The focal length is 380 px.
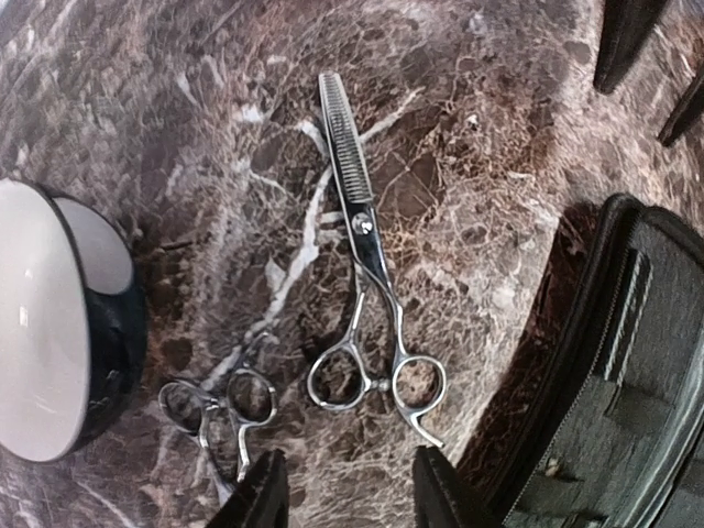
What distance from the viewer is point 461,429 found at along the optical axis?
14.7cm

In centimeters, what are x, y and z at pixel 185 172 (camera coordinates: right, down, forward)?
(-7.3, -4.3, 16.2)

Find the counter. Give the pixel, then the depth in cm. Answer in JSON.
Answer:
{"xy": [495, 143], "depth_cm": 15.0}

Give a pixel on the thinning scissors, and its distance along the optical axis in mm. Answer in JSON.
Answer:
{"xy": [372, 259], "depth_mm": 152}

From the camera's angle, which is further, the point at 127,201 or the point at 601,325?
the point at 127,201

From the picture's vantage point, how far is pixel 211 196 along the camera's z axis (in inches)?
6.33

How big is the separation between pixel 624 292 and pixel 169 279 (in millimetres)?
196

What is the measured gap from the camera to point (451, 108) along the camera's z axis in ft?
0.499

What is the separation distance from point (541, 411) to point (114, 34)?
0.976ft

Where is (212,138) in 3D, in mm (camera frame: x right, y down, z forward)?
(-60, -59, 162)

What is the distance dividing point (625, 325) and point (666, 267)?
4.3cm

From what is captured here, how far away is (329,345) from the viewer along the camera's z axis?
15.3cm

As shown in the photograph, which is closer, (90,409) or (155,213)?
(90,409)

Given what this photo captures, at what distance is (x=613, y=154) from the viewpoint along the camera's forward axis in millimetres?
144

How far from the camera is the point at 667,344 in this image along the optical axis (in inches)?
5.13

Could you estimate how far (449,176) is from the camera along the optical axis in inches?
5.95

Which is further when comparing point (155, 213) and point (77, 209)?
point (155, 213)

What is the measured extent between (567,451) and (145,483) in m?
0.208

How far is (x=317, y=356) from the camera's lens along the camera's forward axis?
0.503 ft
